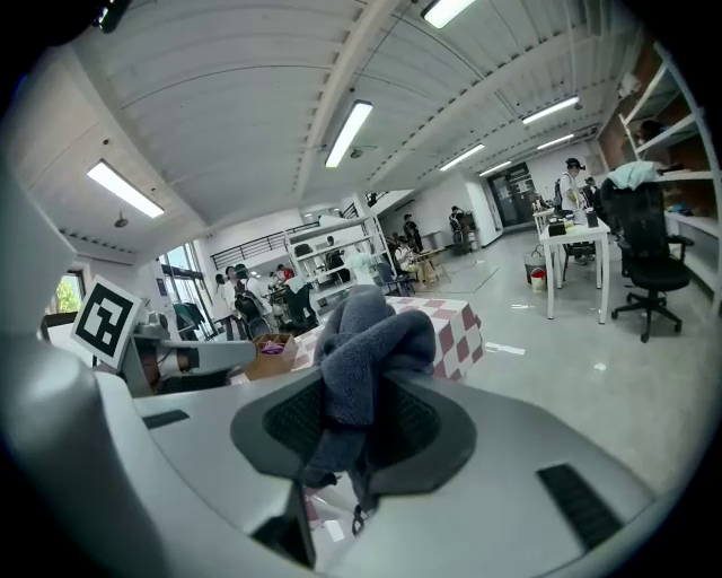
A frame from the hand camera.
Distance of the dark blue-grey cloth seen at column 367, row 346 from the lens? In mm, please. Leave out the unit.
91
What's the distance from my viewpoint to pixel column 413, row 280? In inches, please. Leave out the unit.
140.1
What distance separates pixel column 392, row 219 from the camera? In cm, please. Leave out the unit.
517.1
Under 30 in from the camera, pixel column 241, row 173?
no
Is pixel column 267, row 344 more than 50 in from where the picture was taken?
no
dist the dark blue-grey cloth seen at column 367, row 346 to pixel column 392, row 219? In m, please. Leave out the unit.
5.592
